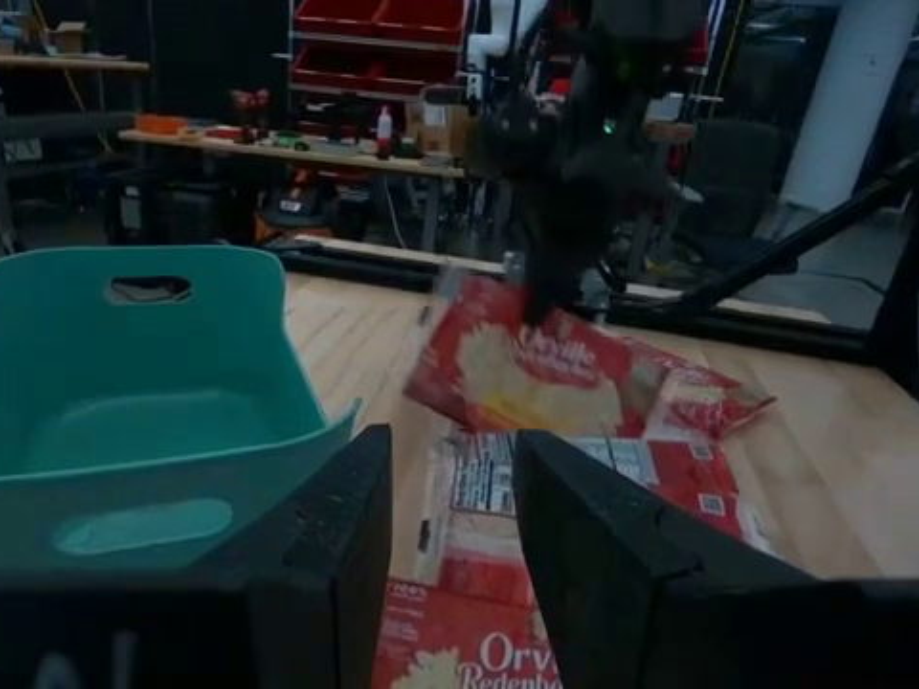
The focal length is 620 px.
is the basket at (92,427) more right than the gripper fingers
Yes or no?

no

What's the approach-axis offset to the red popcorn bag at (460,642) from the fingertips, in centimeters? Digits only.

12.7

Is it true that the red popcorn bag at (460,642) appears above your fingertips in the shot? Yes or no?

no

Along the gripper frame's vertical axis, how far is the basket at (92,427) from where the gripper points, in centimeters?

down: 14.3

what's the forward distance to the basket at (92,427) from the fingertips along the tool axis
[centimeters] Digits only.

29.0

